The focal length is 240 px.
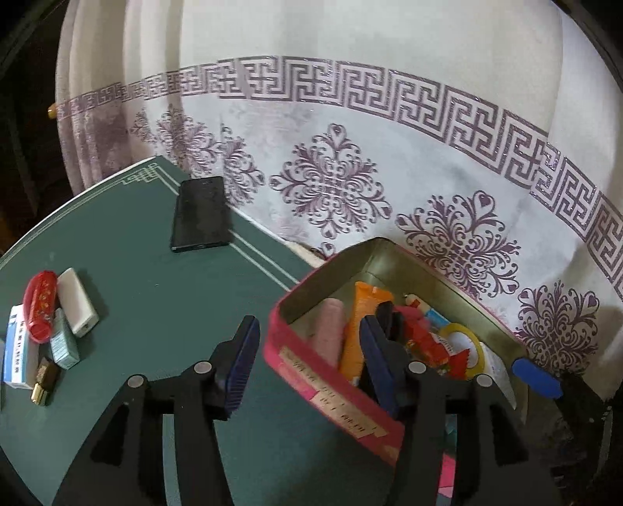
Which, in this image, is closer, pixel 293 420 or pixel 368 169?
pixel 293 420

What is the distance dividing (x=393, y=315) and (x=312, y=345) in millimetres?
71

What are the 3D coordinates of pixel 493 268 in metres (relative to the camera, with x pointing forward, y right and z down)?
(0.189, 0.188, 0.009)

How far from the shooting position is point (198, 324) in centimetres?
20.6

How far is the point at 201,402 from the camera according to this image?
58mm

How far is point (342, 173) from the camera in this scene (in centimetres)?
24.8

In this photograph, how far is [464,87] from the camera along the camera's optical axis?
11.3cm

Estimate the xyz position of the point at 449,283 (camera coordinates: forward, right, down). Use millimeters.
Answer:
(232, 157, 26)

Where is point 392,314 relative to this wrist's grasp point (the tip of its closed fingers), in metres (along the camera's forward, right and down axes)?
(0.052, 0.069, 0.009)

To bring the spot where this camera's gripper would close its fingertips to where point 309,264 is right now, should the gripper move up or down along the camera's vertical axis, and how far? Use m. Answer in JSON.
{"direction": "up", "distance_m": 0.030}

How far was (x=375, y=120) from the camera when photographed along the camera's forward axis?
188 mm

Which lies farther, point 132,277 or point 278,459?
point 132,277

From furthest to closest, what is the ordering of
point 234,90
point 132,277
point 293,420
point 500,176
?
point 132,277 > point 234,90 > point 293,420 > point 500,176

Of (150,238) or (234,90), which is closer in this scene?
(234,90)

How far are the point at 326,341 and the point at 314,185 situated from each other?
0.176 m

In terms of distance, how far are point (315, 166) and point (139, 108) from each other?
0.590 m

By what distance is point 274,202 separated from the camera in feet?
0.930

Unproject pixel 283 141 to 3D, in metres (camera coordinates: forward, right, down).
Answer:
(0.230, -0.025, -0.125)

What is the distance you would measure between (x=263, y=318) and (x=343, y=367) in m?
0.093

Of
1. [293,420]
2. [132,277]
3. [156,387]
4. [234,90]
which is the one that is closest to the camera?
[156,387]

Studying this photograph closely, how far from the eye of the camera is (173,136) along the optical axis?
36.6 cm

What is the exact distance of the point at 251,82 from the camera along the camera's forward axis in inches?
7.35

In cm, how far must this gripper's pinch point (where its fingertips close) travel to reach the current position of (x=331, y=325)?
6.3

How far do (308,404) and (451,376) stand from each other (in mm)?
114

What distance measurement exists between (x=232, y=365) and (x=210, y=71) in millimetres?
356

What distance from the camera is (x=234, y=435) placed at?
14.3 cm

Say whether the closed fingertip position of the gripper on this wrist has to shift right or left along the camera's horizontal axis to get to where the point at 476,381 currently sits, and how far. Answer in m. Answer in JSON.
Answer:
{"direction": "right", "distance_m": 0.058}
